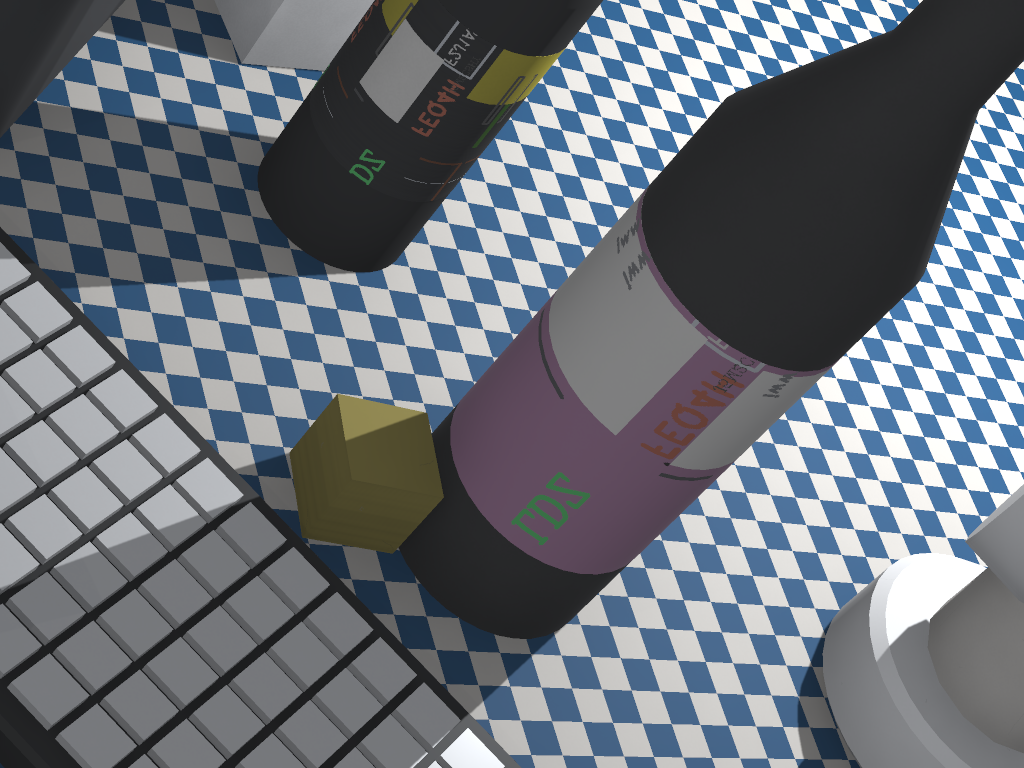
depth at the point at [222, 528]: 0.719 m
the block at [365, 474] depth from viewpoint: 0.742 m
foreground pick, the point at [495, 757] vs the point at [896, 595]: the point at [495, 757]
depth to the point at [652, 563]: 0.840 m
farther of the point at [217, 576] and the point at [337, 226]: the point at [337, 226]
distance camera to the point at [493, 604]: 0.767 m
